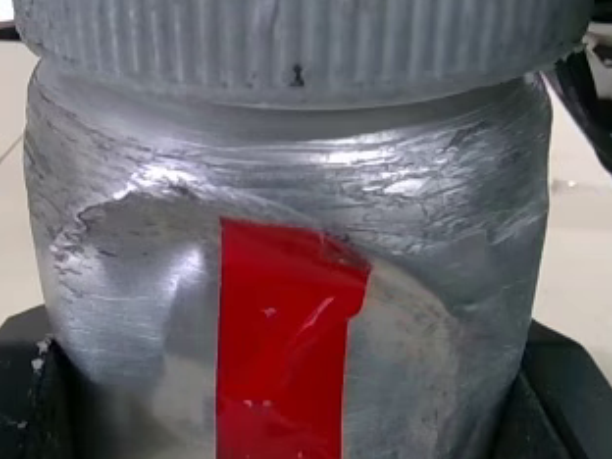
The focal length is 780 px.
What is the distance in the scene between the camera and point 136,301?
66 millimetres

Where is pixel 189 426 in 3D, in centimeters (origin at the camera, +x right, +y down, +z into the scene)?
(-1.1, 1.8, 6.9)

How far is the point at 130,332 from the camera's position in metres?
0.067

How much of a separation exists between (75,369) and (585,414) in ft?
0.156

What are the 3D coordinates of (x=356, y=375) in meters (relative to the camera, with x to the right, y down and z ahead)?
(0.004, 0.012, 0.065)

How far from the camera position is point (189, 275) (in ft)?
0.207

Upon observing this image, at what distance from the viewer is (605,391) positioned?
0.076 metres

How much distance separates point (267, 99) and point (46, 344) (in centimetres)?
3.7

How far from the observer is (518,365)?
0.255 feet

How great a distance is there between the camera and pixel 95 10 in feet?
0.181

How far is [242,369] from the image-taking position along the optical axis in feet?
0.214

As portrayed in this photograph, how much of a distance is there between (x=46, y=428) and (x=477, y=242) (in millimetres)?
42

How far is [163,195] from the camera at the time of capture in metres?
0.061

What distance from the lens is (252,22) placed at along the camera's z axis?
2.13 inches

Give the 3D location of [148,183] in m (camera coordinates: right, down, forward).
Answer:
(-0.013, -0.004, 0.061)
